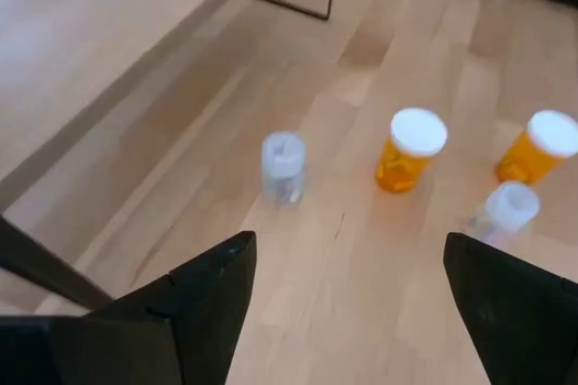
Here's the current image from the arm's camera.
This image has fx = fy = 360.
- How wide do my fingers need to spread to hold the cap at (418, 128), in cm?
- 4.5cm
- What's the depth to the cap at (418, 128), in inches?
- 11.1in
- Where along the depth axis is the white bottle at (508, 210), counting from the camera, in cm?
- 26.1cm
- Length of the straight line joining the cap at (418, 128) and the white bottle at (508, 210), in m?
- 0.091m
